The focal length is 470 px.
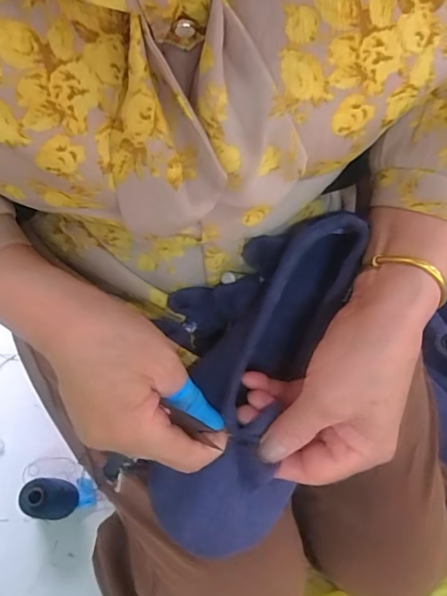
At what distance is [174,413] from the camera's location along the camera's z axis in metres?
0.269

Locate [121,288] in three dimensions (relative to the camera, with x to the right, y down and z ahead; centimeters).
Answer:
(-7.7, -0.7, 34.8)

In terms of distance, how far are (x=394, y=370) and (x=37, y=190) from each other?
218 millimetres

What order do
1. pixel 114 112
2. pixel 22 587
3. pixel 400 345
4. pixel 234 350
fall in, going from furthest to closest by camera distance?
pixel 22 587
pixel 234 350
pixel 400 345
pixel 114 112

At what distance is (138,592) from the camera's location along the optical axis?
0.345 m

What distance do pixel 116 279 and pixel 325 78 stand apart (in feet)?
0.654

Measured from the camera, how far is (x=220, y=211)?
10.01 inches

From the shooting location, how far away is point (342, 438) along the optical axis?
0.266 metres

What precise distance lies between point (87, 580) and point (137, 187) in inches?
27.00

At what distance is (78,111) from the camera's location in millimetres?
210

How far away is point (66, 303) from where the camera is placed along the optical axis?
0.258 metres

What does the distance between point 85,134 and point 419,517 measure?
0.320 meters

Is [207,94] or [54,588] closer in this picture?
[207,94]

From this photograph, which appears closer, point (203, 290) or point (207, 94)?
point (207, 94)

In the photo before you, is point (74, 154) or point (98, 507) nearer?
point (74, 154)

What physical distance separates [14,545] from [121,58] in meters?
0.750

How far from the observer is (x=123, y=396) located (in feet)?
0.811

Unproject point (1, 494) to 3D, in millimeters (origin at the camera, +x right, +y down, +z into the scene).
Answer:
(-353, 313, 739)

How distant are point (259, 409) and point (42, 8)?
24.0 centimetres

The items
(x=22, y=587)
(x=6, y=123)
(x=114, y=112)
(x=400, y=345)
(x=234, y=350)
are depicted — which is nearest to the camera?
(x=6, y=123)

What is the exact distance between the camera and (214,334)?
14.37 inches

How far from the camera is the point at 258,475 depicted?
280 mm

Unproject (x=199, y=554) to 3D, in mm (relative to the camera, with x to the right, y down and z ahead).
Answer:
(-15, 155, 282)
